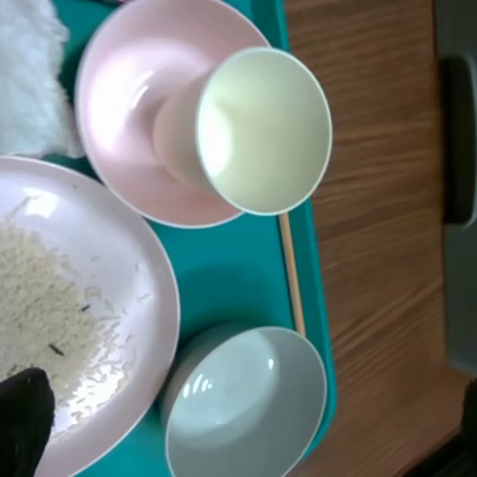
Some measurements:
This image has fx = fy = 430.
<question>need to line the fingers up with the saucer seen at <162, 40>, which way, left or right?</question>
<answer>Pretty sure it's left.</answer>
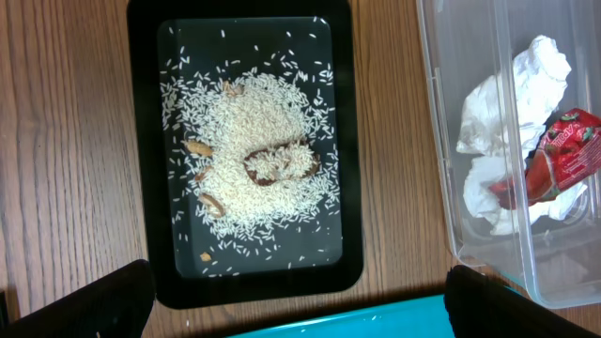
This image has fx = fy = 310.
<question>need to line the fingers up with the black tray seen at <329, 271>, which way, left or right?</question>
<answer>Pretty sure it's right.</answer>
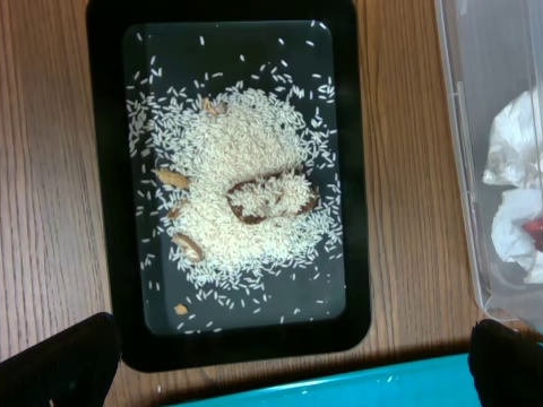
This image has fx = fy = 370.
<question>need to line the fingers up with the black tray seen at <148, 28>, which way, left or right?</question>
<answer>Pretty sure it's left.</answer>
